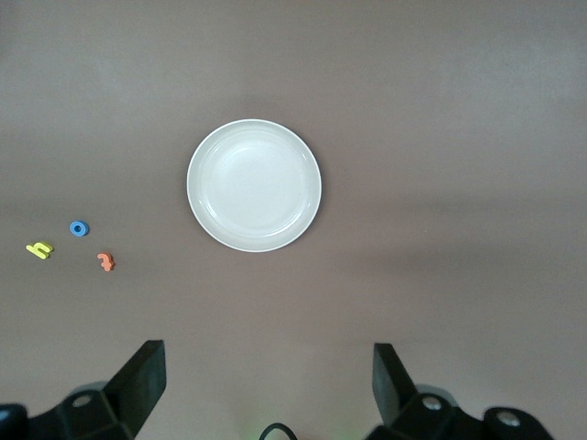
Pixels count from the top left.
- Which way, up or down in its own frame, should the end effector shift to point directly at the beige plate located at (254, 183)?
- up
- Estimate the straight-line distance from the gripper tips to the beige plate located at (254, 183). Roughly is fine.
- roughly 40 cm
